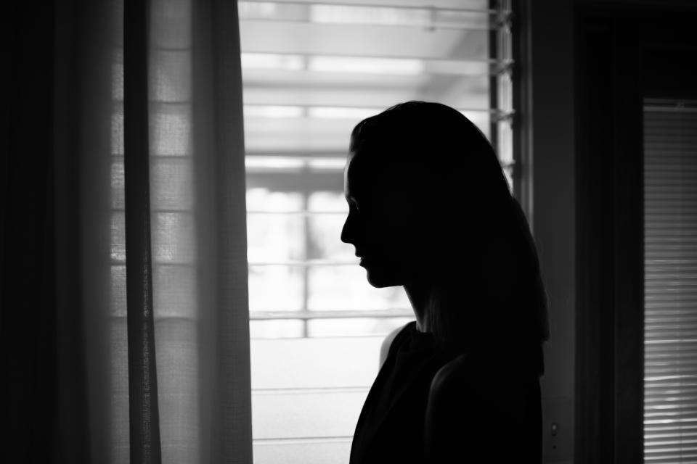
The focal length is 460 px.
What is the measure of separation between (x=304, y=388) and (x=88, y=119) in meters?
0.86

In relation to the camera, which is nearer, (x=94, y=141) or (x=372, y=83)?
(x=94, y=141)

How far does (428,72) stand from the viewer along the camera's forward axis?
1.23 meters

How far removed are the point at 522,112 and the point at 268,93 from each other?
679 millimetres

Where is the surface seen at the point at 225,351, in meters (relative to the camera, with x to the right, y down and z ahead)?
(-0.29, 0.28, 1.06)

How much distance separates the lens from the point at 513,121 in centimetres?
123

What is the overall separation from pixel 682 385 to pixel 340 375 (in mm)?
974

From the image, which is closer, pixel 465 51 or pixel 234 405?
pixel 234 405

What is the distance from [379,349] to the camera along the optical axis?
130 centimetres

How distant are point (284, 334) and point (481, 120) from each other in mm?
809

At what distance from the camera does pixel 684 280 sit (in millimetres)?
1300

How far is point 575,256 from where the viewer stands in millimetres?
1225

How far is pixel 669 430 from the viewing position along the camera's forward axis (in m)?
1.30

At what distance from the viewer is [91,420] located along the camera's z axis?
3.45 feet

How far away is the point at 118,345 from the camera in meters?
1.07

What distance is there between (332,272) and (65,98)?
0.77 m

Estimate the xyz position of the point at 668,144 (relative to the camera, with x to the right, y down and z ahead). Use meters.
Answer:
(0.91, -0.25, 1.31)

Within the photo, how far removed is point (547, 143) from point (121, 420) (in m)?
1.25

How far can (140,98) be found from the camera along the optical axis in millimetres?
1023

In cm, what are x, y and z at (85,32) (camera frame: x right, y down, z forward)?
(-61, -46, 106)
